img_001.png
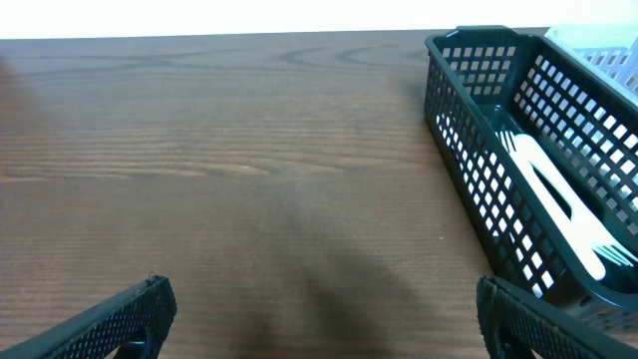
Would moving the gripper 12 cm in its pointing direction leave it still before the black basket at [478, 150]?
yep

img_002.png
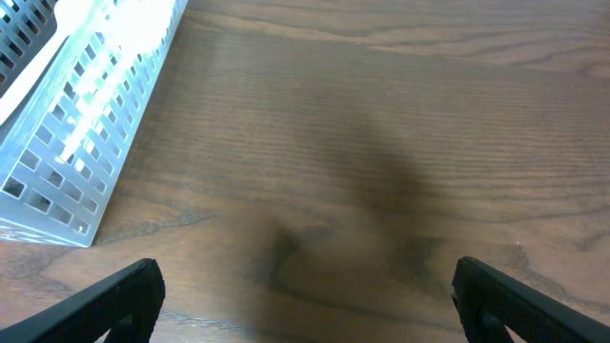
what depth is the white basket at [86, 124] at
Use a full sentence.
The white basket at [86, 124] is at a depth of 16.9 cm.

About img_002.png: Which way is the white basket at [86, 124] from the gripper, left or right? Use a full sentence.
To center on the white basket at [86, 124], the arm must translate left.

